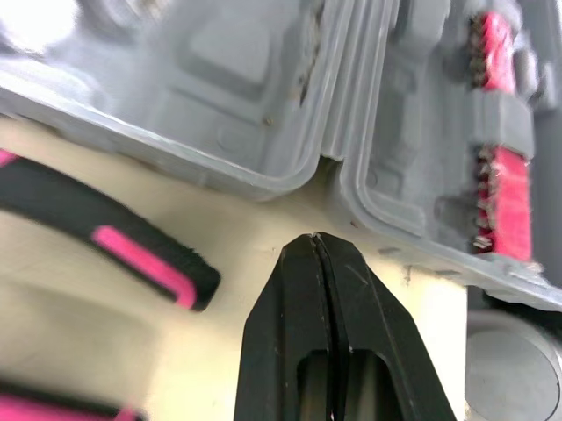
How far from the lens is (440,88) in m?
0.14

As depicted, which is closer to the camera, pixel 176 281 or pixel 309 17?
pixel 176 281

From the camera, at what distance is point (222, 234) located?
0.337 ft

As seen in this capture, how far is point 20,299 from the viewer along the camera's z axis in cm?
8.1

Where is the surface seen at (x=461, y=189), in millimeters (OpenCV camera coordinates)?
(67, -8, 130)

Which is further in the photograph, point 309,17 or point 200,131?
point 309,17

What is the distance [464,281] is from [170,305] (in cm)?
10.1

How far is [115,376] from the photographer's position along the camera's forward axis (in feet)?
0.27

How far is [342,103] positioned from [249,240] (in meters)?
0.05

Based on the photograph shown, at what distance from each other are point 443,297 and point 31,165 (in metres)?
0.13

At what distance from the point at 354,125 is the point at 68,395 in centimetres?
10.3

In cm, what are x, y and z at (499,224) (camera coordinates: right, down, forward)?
(7.7, 0.5, 12.2)

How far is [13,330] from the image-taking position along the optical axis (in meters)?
0.08

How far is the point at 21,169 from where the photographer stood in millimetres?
80

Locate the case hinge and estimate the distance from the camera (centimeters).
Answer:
[335, 132], 10.4 centimeters

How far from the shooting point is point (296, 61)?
11.7 centimetres

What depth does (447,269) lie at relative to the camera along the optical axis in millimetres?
119

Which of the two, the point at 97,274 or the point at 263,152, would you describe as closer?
the point at 97,274
